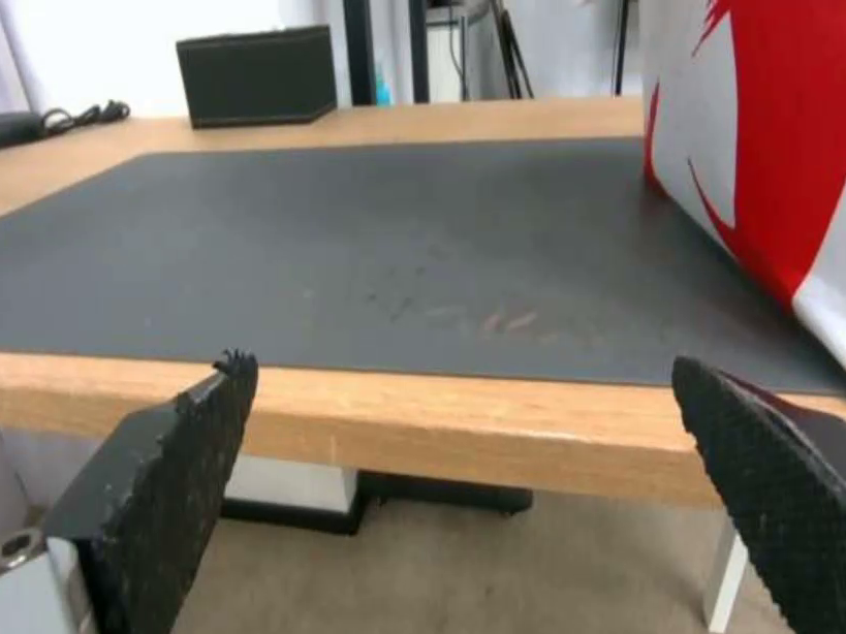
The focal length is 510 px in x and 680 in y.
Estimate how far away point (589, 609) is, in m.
1.102
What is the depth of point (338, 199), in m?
0.447
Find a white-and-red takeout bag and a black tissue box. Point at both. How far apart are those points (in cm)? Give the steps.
White-and-red takeout bag: at (785, 101), depth ≈ 20.6 cm
Black tissue box: at (245, 78), depth ≈ 74.3 cm
Gap across the image ≈ 48.1 cm
Depth gap = 74.3 - 20.6 = 53.7 cm
Distance = √(gap across the image² + depth gap²) = √(48.1² + 53.7²) = 72.1 cm
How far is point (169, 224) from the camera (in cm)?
43.3
